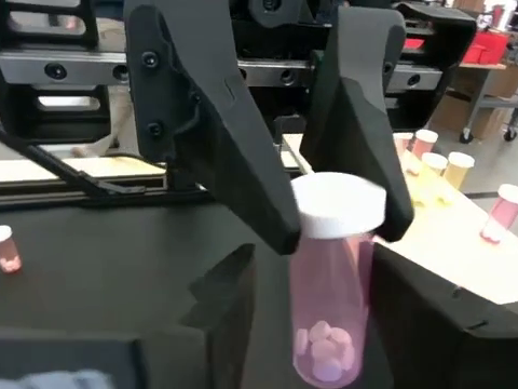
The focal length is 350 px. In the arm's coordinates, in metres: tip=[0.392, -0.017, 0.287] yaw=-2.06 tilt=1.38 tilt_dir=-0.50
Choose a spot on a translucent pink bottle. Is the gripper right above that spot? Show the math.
Translucent pink bottle: pixel (332, 286)
Going straight down, the gripper lands at: (308, 255)
Gap right in the image: about 0.004 m
Gap up in the image: about -0.017 m
Image right, in the arm's axes = (cos(yaw), sin(yaw)) = (cos(-2.06), sin(-2.06)) = (-0.470, -0.883)
Image up, in the arm's axes = (-sin(yaw), cos(yaw)) = (0.883, -0.470)
Move = gap right * image right + gap up * image up = 0.004 * (-0.470, -0.883) + (-0.017) * (0.883, -0.470) = (-0.017, 0.004) m
Goal = tip + move = (0.392, -0.017) + (-0.017, 0.004) = (0.375, -0.013) m
Distance to move = sqrt((-0.017)^2 + 0.004^2) = 0.017 m
Lined up (within 0.02 m)? 0.017 < 0.02, so yes
